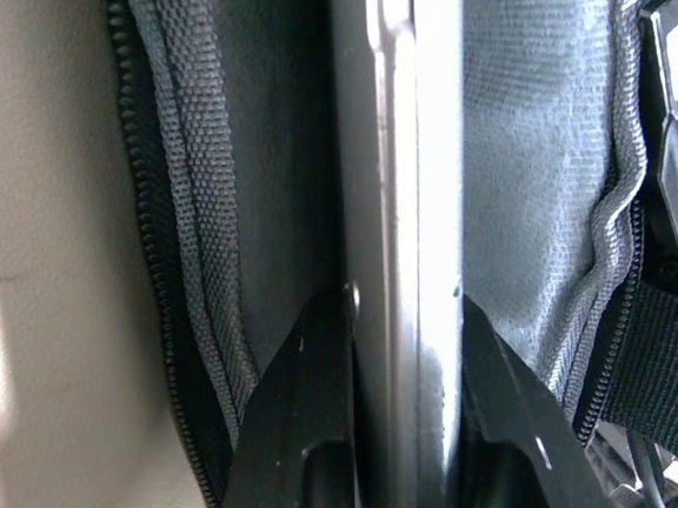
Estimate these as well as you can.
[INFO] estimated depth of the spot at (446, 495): 6.3 cm.
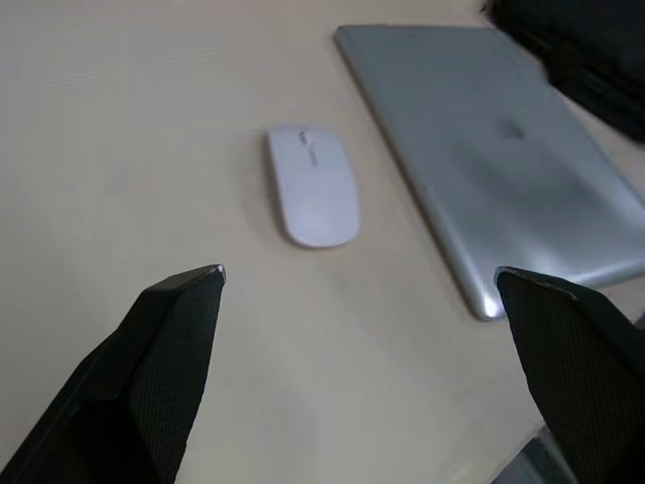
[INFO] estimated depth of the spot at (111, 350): 6.5 cm.
